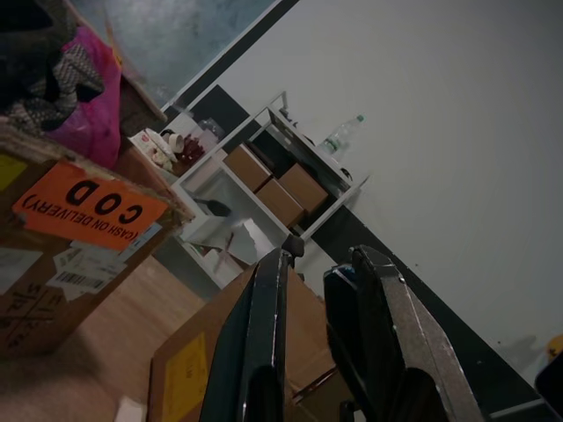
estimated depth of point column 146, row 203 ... 29 centimetres.
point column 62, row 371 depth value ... 32 centimetres.
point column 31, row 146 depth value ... 18 centimetres.
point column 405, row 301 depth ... 8 centimetres.
